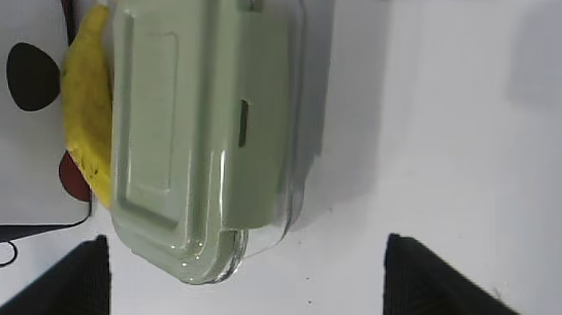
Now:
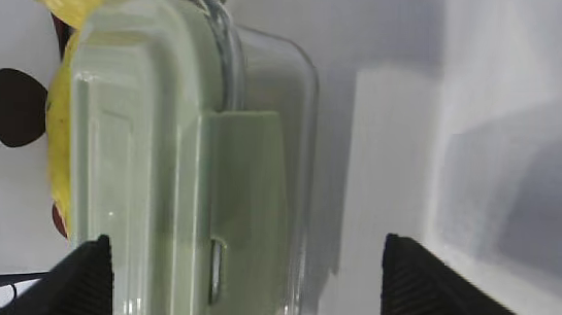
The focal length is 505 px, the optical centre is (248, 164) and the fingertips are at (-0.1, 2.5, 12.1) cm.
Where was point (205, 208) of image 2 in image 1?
[237, 77]
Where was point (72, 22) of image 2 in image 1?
out of view
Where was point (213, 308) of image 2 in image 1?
[242, 149]
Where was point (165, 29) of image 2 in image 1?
out of view
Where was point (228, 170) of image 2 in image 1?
[254, 54]
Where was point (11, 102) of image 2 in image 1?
[27, 72]
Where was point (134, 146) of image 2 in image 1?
[178, 53]
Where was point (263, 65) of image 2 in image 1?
[271, 1]
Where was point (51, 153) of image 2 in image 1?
[66, 111]
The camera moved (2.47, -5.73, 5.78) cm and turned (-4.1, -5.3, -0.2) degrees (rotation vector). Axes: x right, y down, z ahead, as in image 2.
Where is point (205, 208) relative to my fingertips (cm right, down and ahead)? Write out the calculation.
In image 1: (237, 77)
Lens distortion: small
Without the rotation = (237, 77) rotated by (4.1, 5.3, 0.2) degrees = (284, 39)
Shift in y = 39 - 208 = -169 px
Pixels from centre = 39 - 164 = -125 px
Depth = (focal length * move down - pixels from centre * move ahead) / shift = (505 * (-5.73) - (-125) * 5.78) / (-169) = (-2893.65 - (-722.5)) / (-169) = -2171.15 / (-169) = 12.8 cm
Right of the camera = (x - centre x) * depth / focal length = (205 - 248) * 12.8 / 505 = -1.1 cm
Down from the camera = (y - centre y) * depth / focal length = (208 - 164) * 12.8 / 505 = 1.1 cm
Offset = (right, down, depth) - fingertips = (-1.1, 1.1, 12.8) - (-0.1, 2.5, 12.1) = (-1.0, -1.4, 0.7) cm
If I closed now, would that point be between the fingertips? maybe
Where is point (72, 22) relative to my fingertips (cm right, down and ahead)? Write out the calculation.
In image 1: out of view, so can't triangulate
Depth by eye ≈ 22.6 cm
Right of the camera = (x - centre x) * depth / focal length = (72 - 248) * 22.6 / 505 = -7.9 cm
Down from the camera = (y - centre y) * depth / focal length = (22 - 164) * 22.6 / 505 = -6.4 cm
Offset = (right, down, depth) - fingertips = (-7.9, -6.4, 22.6) - (-0.1, 2.5, 12.1) = (-7.8, -8.9, 10.5) cm
If I closed now, would that point be between the fingertips? no
